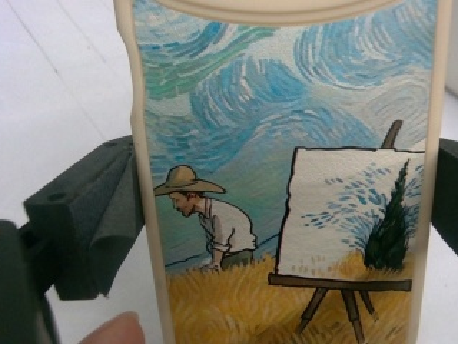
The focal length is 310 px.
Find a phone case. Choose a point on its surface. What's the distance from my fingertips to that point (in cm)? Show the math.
Where the fingertips would meet: at (284, 158), depth ~ 10.8 cm
Phone case: at (288, 88), depth ~ 7.1 cm
Ahead = object depth - fingertip depth = 7.1 - 10.8 = -3.7 cm
Right of the fingertips ~ -0.1 cm
Down from the fingertips ~ -1.5 cm
Total distance = sqrt(ahead**2 + right**2 + down**2) = sqrt((-3.7)**2 + (-0.1)**2 + (-1.5)**2) = 4.0 cm
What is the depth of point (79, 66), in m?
0.209
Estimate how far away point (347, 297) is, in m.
0.086
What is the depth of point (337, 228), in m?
0.081
